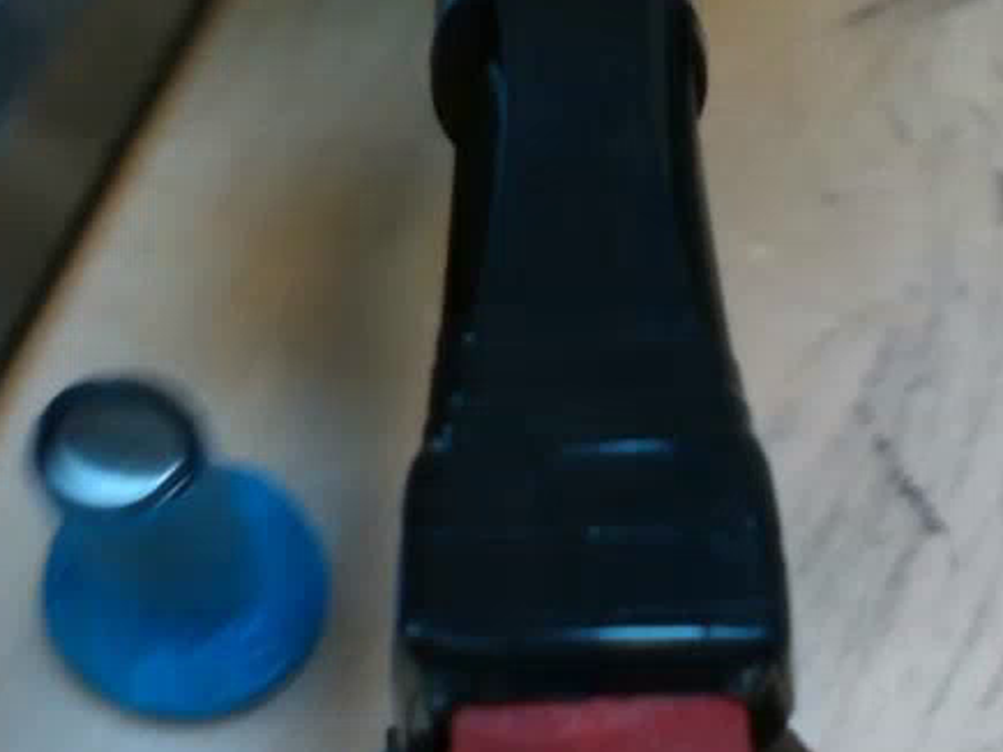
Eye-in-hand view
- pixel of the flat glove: Not visible
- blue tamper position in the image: (178,545)
